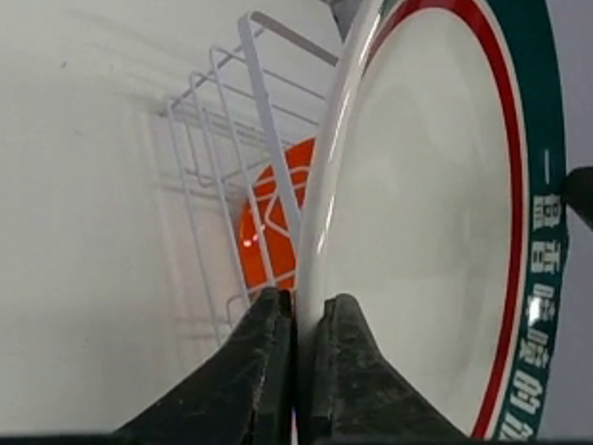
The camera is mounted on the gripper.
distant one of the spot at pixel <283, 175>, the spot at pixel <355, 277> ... the spot at pixel <283, 175>
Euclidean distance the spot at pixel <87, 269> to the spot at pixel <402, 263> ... 28.8 centimetres
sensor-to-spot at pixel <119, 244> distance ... 48.3 centimetres
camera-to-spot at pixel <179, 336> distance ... 49.4 centimetres
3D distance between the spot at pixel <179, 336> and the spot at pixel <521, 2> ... 32.9 centimetres
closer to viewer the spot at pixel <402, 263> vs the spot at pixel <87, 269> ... the spot at pixel <402, 263>
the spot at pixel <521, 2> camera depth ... 23.8 centimetres
